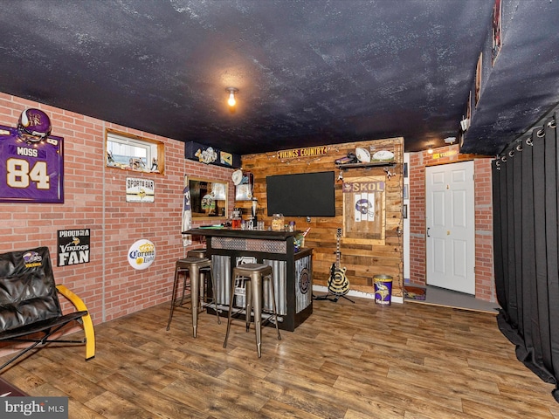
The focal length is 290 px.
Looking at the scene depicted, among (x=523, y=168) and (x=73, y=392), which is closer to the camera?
(x=73, y=392)

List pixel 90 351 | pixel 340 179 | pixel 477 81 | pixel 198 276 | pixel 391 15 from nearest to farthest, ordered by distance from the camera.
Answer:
pixel 391 15 < pixel 477 81 < pixel 90 351 < pixel 198 276 < pixel 340 179

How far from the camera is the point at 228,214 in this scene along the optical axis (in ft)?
18.7

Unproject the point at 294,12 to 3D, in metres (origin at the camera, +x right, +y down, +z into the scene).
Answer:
(0.09, -1.10, 1.62)

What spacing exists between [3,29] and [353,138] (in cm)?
397

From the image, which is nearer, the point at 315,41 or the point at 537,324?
the point at 315,41

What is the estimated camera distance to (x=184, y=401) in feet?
6.96

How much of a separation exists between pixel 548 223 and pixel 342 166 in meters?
2.83

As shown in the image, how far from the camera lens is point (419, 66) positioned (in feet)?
7.31

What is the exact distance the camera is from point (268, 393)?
2.21 meters

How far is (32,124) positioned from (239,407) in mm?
3185

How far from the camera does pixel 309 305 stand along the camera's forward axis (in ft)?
12.6

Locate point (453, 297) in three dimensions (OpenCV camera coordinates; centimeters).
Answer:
(283, 143, 474)

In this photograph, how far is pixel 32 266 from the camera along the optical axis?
112 inches

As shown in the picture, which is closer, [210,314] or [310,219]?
[210,314]

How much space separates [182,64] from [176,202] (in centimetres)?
275

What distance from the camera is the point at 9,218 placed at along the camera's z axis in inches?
112

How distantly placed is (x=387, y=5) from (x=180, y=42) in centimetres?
128

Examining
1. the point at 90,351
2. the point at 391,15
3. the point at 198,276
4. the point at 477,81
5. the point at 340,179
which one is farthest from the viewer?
the point at 340,179

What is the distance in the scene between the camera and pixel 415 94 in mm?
2779

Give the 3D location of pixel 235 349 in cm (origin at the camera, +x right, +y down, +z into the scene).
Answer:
(-44, 140, 291)

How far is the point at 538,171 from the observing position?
2.52 meters

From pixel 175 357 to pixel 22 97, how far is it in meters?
2.96
